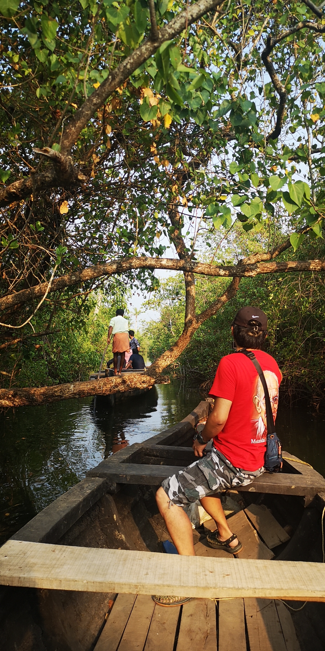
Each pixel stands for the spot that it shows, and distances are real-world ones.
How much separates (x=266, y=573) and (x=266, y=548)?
5.53 feet

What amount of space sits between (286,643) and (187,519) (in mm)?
727

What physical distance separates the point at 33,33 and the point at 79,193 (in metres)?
2.99

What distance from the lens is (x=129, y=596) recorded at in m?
2.35

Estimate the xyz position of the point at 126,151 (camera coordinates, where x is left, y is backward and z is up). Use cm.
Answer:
(45, -519, 217)

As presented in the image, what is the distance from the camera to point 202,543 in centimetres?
298

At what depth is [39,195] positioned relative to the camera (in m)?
4.08

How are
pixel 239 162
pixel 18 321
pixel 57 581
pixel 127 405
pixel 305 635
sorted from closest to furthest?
pixel 57 581
pixel 305 635
pixel 239 162
pixel 18 321
pixel 127 405

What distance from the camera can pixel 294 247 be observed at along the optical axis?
9.06 ft

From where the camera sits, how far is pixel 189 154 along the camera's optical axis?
5.69m

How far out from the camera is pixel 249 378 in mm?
2348

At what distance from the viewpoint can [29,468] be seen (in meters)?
6.74

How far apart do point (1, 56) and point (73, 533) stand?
168 inches

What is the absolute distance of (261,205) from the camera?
2994mm

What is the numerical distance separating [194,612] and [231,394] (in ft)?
3.86

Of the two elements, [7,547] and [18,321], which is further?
[18,321]

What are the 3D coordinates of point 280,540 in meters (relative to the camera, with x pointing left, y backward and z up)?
(-0.83, -2.92, -1.51)

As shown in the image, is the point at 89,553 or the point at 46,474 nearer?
the point at 89,553

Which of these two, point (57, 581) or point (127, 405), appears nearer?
point (57, 581)

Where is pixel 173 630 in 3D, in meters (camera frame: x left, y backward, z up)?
(-0.06, -2.11, -1.54)

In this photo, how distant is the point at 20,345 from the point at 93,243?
193 centimetres

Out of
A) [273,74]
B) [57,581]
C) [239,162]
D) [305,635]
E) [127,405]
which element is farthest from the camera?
[127,405]

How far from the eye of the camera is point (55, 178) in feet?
9.15
